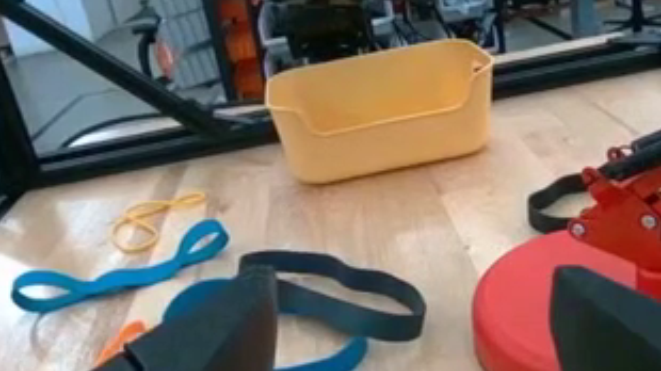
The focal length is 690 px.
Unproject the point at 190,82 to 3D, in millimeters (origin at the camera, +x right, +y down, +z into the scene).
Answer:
(-579, -431, 2881)

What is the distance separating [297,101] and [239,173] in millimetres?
93

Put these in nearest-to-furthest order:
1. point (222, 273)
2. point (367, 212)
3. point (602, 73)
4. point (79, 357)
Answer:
point (79, 357) → point (222, 273) → point (367, 212) → point (602, 73)

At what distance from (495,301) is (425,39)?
6.736ft

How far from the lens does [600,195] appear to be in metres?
0.304

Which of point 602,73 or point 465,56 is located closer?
point 465,56

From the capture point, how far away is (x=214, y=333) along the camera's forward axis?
80 mm

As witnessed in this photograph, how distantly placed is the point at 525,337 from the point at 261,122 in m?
0.473

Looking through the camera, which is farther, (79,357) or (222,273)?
(222,273)

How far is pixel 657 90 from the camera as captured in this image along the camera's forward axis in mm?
675

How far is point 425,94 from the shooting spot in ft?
2.287

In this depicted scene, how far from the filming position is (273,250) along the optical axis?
0.484 meters

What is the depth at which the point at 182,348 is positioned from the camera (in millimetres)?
76

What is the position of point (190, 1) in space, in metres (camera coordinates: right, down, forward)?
(-0.557, -0.737, 2.761)

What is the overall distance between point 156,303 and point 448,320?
0.674 feet

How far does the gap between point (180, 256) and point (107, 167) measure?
0.906 feet

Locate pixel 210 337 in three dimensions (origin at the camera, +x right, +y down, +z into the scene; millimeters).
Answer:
(-14, 17, 79)

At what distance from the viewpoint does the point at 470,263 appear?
0.451 metres

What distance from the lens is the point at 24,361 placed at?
1.470ft

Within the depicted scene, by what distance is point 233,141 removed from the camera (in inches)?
29.71

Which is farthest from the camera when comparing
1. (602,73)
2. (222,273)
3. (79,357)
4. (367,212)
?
(602,73)

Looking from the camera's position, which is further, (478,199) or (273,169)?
(273,169)

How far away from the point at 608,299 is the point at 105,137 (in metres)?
0.824
